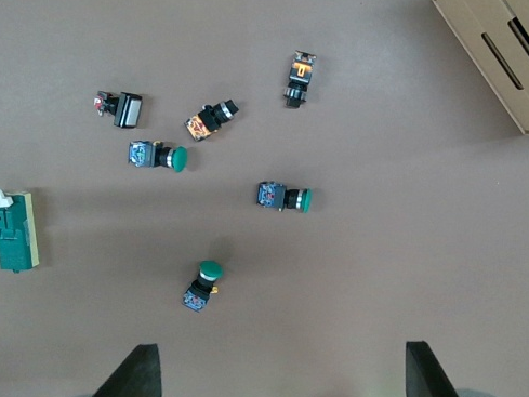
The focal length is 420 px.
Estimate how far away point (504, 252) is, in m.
0.667
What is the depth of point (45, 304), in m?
0.699
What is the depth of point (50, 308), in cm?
70.0
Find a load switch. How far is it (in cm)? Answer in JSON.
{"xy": [11, 230], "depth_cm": 63.2}
